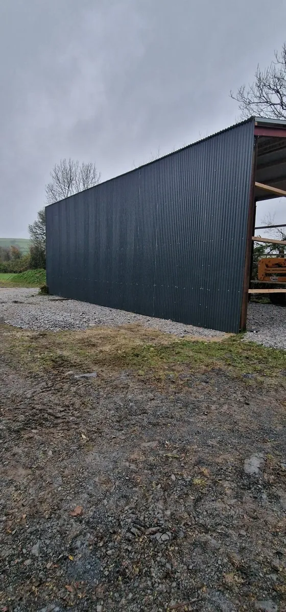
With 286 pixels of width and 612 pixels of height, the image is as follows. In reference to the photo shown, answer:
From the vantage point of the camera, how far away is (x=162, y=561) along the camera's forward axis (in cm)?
116

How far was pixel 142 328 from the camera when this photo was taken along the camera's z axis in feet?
19.6

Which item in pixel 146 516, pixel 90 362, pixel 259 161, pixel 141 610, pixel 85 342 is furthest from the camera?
pixel 259 161

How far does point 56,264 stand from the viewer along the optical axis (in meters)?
12.9

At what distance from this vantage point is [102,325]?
6395mm

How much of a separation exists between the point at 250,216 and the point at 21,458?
5193 millimetres

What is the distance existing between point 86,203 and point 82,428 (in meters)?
9.77

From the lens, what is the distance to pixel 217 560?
3.80ft

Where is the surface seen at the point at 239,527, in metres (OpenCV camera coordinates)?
(0.47, 1.08, 1.32)

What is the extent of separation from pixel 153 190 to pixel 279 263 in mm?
5313

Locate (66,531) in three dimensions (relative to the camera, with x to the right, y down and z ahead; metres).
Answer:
(-0.37, 1.09, 1.31)

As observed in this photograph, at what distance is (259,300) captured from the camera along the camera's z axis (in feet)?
35.3

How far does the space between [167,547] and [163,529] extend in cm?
10

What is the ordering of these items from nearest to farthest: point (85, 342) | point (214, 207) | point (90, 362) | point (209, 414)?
point (209, 414) → point (90, 362) → point (85, 342) → point (214, 207)

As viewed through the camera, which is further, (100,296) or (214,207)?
(100,296)

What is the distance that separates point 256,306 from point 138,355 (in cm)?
688

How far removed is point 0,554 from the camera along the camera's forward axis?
3.89ft

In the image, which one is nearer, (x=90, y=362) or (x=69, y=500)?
(x=69, y=500)

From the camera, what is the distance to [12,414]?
2.39 metres

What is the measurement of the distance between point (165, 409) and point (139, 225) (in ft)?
20.4

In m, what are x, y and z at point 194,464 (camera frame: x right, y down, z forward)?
(0.34, 1.03, 1.77)

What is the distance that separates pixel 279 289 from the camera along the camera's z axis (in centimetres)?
605
